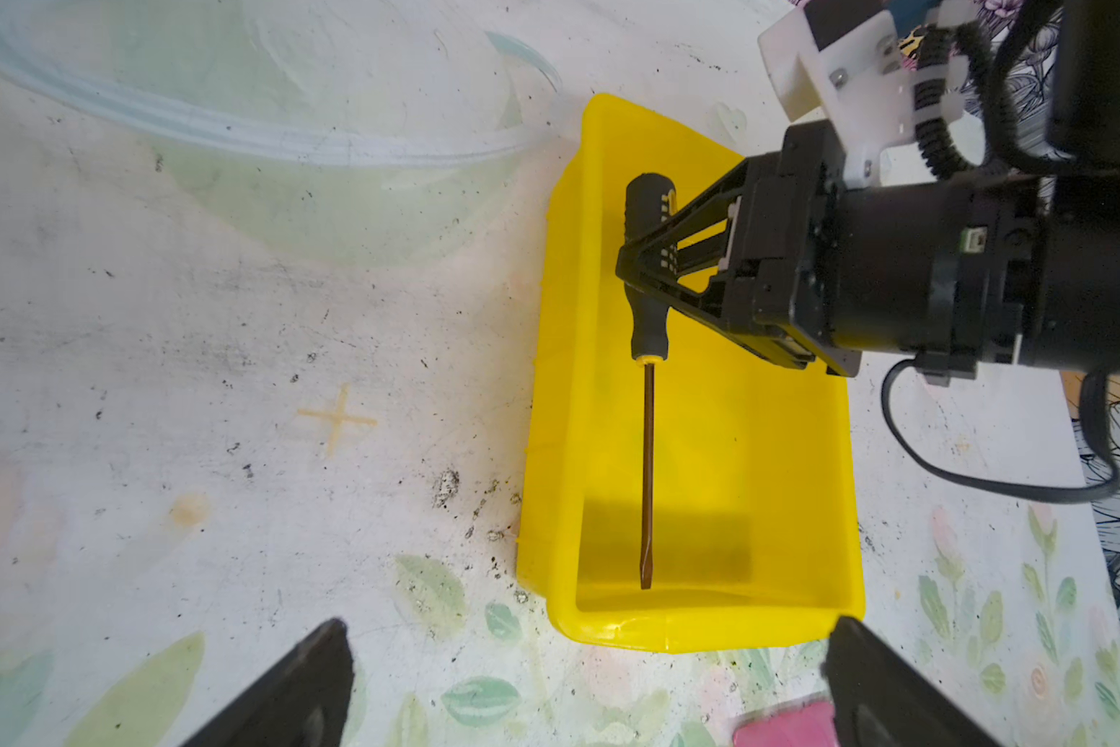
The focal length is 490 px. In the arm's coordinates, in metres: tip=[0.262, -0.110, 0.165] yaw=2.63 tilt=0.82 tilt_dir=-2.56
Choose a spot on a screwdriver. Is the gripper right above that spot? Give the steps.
Screwdriver: at (650, 192)
Where the gripper would land: (454, 567)
Gap right in the image ≈ 0.075 m
Gap up in the image ≈ 0.171 m
Image right, in the arm's axes = (cos(yaw), sin(yaw)) = (cos(2.63), sin(2.63)) = (-0.872, 0.490)
Image up, in the arm's axes = (-sin(yaw), cos(yaw)) = (-0.490, -0.872)
Move = gap right × image right + gap up × image up = 0.075 × (-0.872, 0.490) + 0.171 × (-0.490, -0.872) = (-0.149, -0.112) m
New position = tip + move = (0.262, -0.110) + (-0.149, -0.112) = (0.113, -0.222) m
Distance to move = √((-0.149)² + (-0.112)²) = 0.186 m
Lined up (within 0.02 m)? 0.186 ≥ 0.02, so no
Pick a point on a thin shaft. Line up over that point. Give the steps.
Thin shaft: at (645, 540)
Where the gripper would land: (454, 567)
Gap right in the image ≈ 0.087 m
Gap up in the image ≈ 0.010 m
Image right, in the arm's axes = (cos(yaw), sin(yaw)) = (cos(2.63), sin(2.63)) = (-0.872, 0.490)
Image up, in the arm's axes = (-sin(yaw), cos(yaw)) = (-0.490, -0.872)
Move = gap right × image right + gap up × image up = 0.087 × (-0.872, 0.490) + 0.010 × (-0.490, -0.872) = (-0.081, 0.034) m
New position = tip + move = (0.262, -0.110) + (-0.081, 0.034) = (0.181, -0.076) m
Distance to move = √((-0.081)² + 0.034²) = 0.088 m
Lined up to begin with (within 0.02 m)? 0.088 ≥ 0.02, so no
